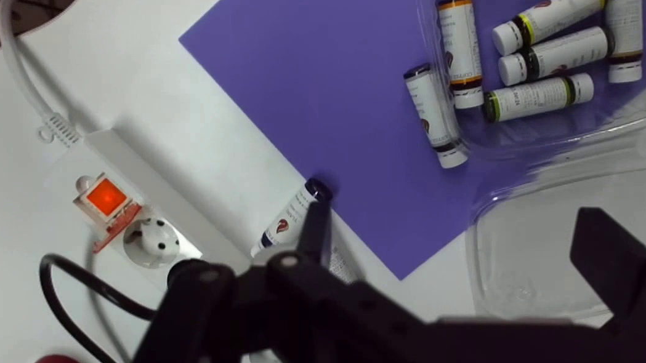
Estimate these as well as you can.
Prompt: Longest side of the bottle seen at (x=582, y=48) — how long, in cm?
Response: I'd say 8.3 cm.

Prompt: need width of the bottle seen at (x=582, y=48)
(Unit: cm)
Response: Looks like 2.5 cm.

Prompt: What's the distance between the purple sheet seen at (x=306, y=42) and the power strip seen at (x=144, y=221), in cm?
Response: ~18.1 cm

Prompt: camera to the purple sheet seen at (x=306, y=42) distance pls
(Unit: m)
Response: Roughly 0.336 m.

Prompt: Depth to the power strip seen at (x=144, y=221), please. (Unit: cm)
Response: Looks like 33.8 cm.

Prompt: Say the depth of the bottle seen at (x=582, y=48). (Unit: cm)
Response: I'd say 31.9 cm.

